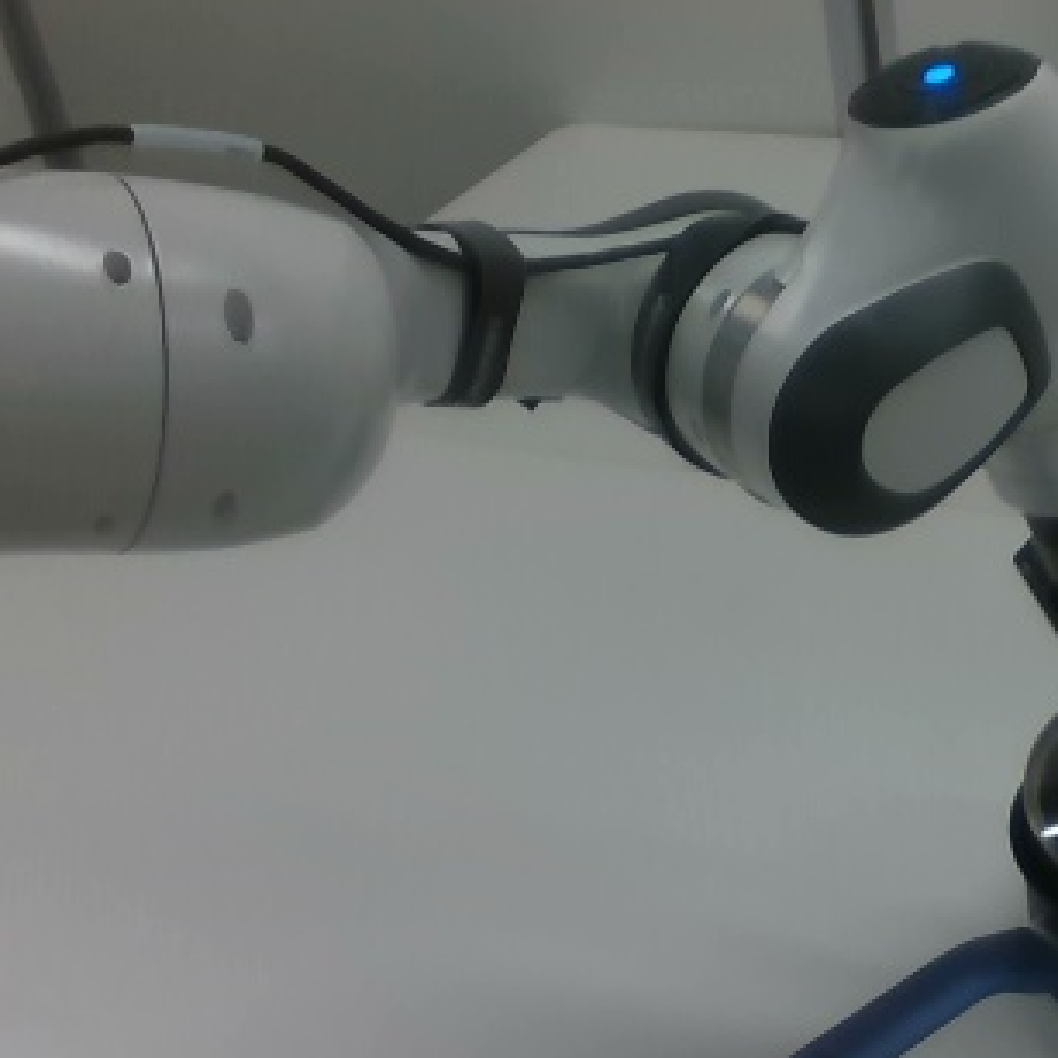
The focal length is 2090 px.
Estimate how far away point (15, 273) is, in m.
0.552
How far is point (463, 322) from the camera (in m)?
0.742
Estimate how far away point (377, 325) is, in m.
0.620
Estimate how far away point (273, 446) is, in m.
0.592
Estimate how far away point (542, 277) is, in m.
0.761
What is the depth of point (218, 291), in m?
0.577
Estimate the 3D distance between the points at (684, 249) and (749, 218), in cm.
2.9
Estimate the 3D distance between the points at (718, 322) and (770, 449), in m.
0.055
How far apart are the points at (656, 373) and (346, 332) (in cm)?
18.5
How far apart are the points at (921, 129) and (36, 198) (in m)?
0.289
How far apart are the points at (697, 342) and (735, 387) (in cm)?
3.1
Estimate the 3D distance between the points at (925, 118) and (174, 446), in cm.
28.0
